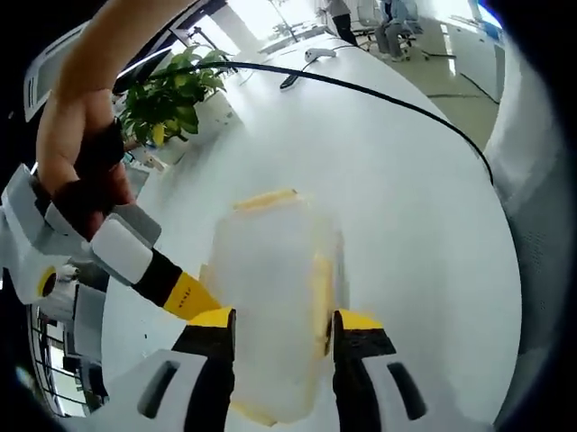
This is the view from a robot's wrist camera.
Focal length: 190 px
### How far does the camera sit from the spot at pixel [425, 218]?
[1] 153 mm [2] 294 mm [3] 79 mm
1

### What's the depth of the white table at [416, 197] in this frame?
[1] 166 mm [2] 1395 mm [3] 687 mm [4] 338 mm
1

### Which is nearer to the camera, would you say: the potted green plant at [166, 94] or the spot at pixel [342, 186]?
[1] the spot at pixel [342, 186] [2] the potted green plant at [166, 94]
1

